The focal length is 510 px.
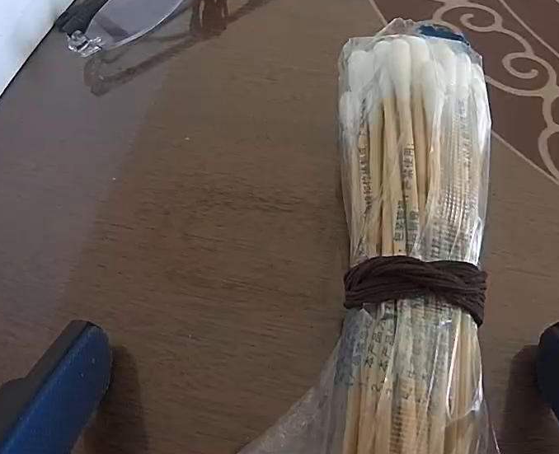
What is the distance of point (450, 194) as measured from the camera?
4.02 inches

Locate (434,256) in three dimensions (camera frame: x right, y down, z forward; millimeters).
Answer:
(30, 6, 97)

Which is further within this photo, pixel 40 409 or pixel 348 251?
pixel 348 251

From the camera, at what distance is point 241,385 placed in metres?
0.12

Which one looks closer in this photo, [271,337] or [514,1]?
[271,337]

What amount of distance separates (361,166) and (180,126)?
7.1 cm

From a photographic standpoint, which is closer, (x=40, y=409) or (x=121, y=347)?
(x=40, y=409)

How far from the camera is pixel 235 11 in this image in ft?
0.61

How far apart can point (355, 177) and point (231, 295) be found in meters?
0.04

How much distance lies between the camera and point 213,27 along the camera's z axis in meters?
0.18

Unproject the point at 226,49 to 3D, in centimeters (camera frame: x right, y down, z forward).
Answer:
(-2.0, -6.3, 17.4)

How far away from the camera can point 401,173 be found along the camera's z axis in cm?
10.5

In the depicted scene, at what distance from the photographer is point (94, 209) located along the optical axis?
0.473ft

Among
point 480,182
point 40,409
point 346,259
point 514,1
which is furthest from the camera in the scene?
point 514,1

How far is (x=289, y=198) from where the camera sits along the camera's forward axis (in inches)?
5.56

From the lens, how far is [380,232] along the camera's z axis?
0.10 m

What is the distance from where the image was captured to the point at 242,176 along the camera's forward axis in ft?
0.48

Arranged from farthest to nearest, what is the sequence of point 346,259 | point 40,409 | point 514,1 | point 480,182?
1. point 514,1
2. point 346,259
3. point 480,182
4. point 40,409

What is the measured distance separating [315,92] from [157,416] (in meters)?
0.11

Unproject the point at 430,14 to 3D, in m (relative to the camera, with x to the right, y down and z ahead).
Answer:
(0.058, -0.082, 0.177)

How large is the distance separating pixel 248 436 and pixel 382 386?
42 millimetres
